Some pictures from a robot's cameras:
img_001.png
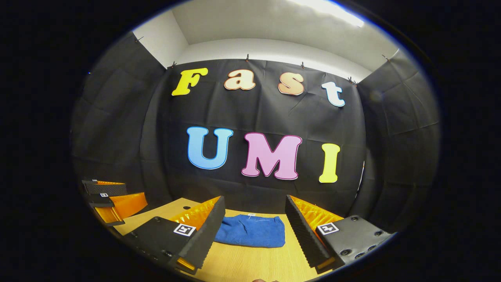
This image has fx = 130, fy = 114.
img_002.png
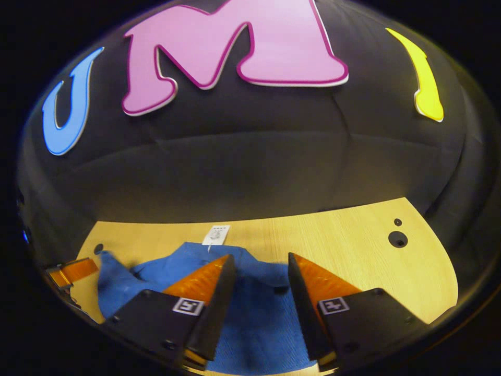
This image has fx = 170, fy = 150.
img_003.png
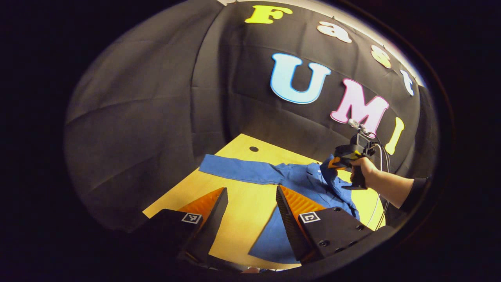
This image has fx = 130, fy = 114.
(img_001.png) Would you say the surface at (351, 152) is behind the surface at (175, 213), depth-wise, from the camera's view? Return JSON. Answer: {"result": true}
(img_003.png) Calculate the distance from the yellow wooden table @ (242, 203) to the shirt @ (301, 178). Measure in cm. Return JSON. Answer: {"result_cm": 30.5}
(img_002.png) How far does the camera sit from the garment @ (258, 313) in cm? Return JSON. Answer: {"result_cm": 18.0}
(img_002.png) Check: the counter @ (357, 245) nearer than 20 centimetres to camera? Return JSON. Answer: {"result": false}
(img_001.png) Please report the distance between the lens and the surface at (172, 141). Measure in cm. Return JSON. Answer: {"result_cm": 75.5}
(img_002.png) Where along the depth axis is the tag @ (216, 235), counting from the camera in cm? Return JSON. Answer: {"result_cm": 35.9}
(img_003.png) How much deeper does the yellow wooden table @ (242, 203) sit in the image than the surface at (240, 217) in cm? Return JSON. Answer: {"result_cm": 5.0}
